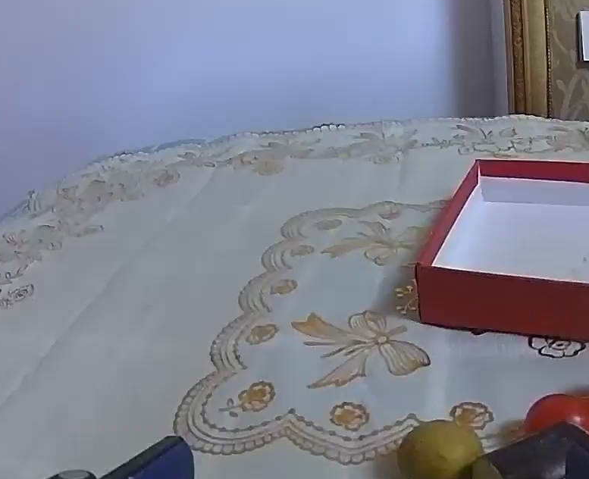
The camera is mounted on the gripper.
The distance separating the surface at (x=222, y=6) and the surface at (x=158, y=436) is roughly 88 cm.
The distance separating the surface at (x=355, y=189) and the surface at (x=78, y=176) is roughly 43 cm.
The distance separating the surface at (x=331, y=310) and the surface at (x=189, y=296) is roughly 10 cm.
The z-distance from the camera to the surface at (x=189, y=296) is 36 cm.
